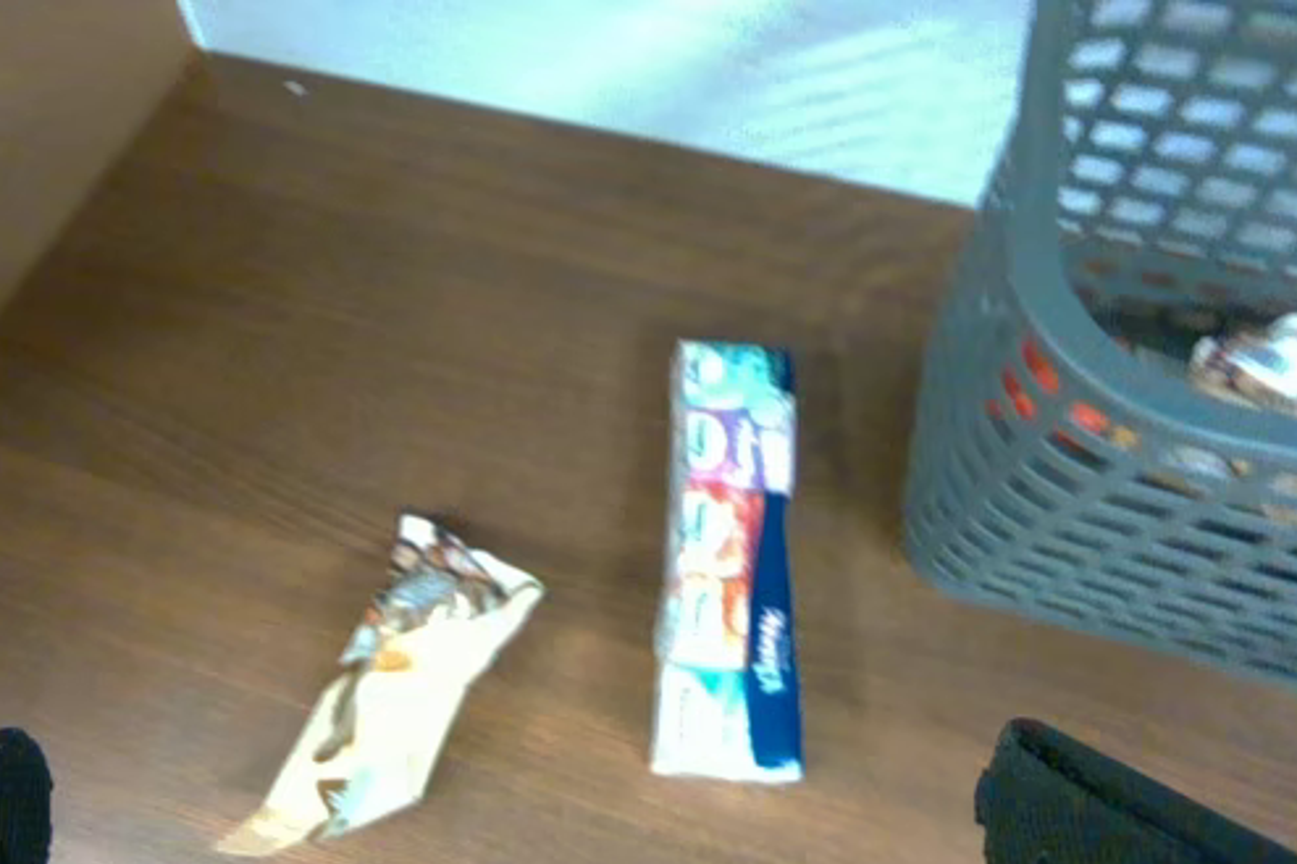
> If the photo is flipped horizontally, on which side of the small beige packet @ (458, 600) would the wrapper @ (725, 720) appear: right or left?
left
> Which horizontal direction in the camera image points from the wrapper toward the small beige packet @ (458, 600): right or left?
left
